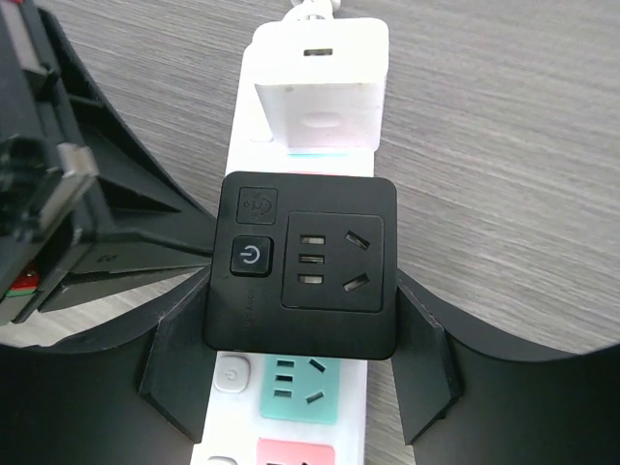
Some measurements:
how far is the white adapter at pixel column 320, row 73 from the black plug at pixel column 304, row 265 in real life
7.1 cm
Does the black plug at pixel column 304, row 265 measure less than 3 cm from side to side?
No
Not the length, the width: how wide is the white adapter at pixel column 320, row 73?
4.9 cm
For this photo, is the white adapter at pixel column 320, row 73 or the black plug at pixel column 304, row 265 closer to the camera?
The black plug
